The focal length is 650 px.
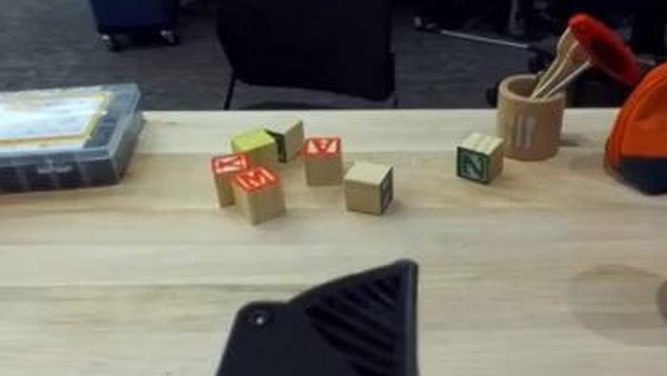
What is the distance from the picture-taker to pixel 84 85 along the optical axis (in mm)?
2988

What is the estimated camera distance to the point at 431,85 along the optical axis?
9.105 ft

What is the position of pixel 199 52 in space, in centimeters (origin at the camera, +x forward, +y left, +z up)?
(321.4, 61.8, 63.1)

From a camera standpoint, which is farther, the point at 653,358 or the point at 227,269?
the point at 227,269

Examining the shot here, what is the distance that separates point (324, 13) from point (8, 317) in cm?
125.9

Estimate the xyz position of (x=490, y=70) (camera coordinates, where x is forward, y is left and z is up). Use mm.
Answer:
(2866, -703, 523)

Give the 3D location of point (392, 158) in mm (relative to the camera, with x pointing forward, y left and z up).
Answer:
(588, -54, 27)

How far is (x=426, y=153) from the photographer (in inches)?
23.36

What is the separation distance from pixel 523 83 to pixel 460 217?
0.158 m

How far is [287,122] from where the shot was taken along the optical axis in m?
0.594

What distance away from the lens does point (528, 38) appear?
3.142 meters

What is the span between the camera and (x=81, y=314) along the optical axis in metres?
0.446

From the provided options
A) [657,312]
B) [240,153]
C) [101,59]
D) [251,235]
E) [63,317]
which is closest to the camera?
[657,312]

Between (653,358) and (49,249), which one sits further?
(49,249)

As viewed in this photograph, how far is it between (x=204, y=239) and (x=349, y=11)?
1.153m

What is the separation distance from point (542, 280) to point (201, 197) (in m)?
0.285

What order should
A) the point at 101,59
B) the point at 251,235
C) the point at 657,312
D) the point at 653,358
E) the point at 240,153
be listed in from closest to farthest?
the point at 653,358, the point at 657,312, the point at 251,235, the point at 240,153, the point at 101,59

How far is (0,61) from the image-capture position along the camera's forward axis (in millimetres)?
3268

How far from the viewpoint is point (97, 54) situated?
128.64 inches

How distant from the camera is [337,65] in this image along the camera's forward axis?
5.428 ft

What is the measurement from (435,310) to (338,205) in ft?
0.481

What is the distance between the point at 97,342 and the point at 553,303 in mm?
291
